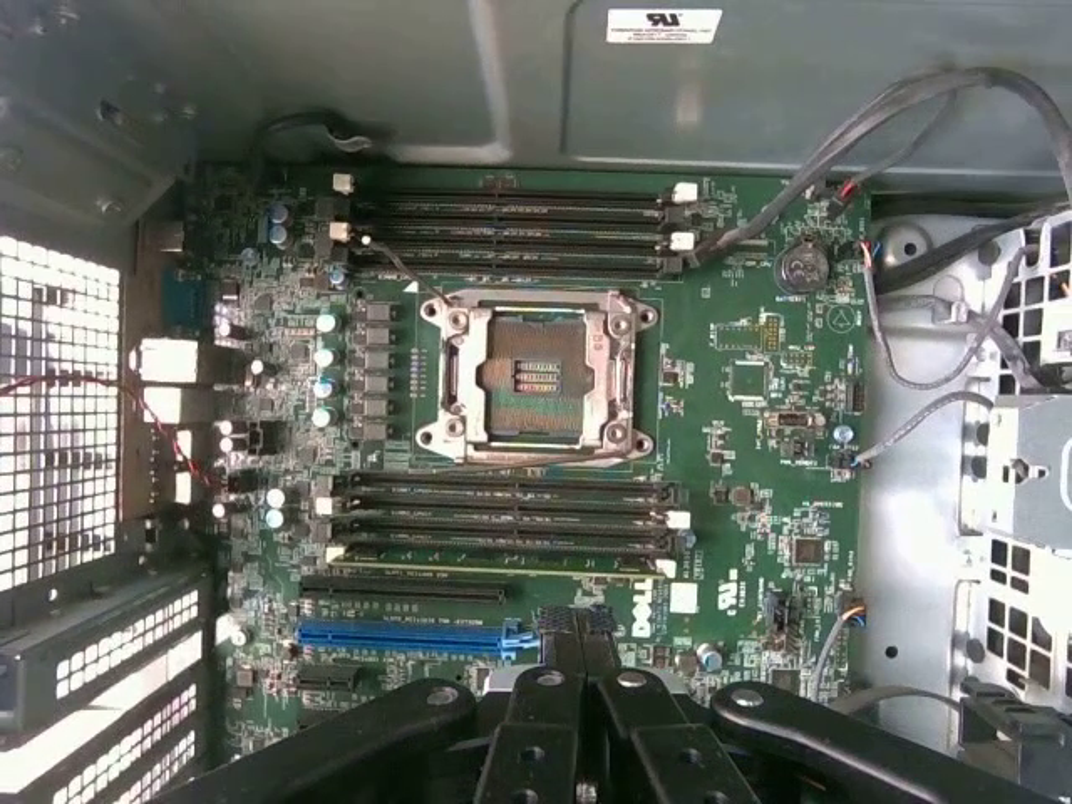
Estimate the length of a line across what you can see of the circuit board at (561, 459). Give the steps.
Actual size ≈ 27.6 cm
Opposite edges: (218, 459), (850, 459)
Size in pixels = 850 − 218 = 632 px
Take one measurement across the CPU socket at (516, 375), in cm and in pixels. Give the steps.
Actual size ≈ 8.3 cm
Opposite edges: (441, 374), (631, 379)
Size in pixels = √((631 − 441)² + (379 − 374)²) = 190 px
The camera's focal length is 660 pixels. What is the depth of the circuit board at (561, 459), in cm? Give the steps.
Distance = focal length × actual size / size in pixels = 660 × 27.6 / 632 = 28.8 cm
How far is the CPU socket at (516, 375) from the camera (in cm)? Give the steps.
Distance = focal length × actual size / size in pixels = 660 × 8.3 / 190 = 28.8 cm
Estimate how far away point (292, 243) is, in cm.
29.3
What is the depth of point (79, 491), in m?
0.240
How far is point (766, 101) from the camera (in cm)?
22.5
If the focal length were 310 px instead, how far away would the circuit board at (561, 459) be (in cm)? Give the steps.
Distance = focal length × actual size / size in pixels = 310 × 27.6 / 632 = 13.5 cm
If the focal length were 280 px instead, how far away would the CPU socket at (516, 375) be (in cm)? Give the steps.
Distance = focal length × actual size / size in pixels = 280 × 8.3 / 190 = 12.2 cm
